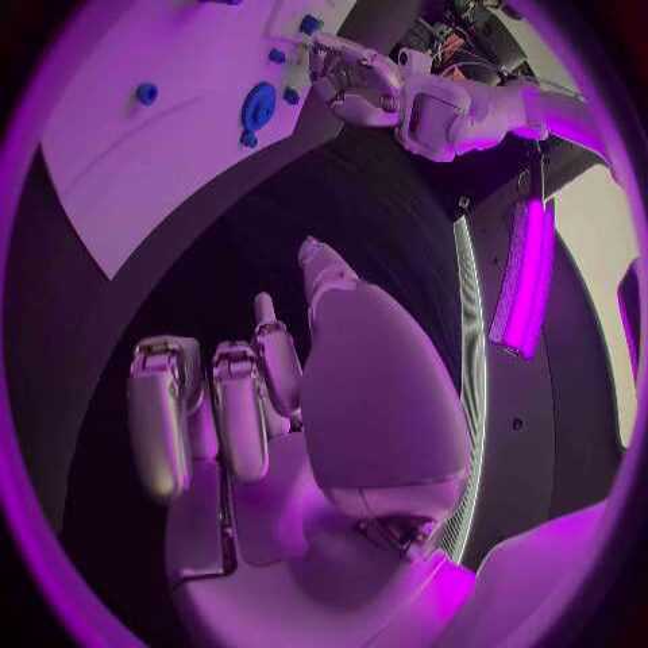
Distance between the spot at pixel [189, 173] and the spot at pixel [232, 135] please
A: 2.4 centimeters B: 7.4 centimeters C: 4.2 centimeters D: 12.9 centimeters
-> B: 7.4 centimeters
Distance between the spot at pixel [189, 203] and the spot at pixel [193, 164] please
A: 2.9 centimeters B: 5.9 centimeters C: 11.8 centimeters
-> B: 5.9 centimeters
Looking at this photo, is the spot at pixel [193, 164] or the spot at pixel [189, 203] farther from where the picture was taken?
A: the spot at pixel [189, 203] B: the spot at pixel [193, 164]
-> A: the spot at pixel [189, 203]
